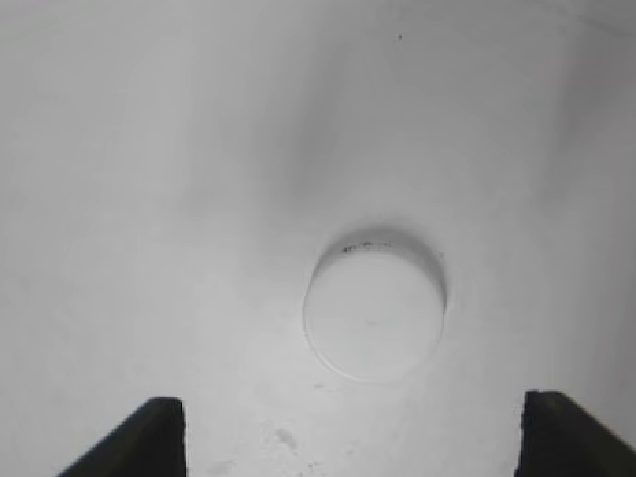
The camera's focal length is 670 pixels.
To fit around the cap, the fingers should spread forty-two millimetres.
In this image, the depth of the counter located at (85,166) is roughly one hundred ninety millimetres.
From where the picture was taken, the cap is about one hundred ninety-six millimetres away.
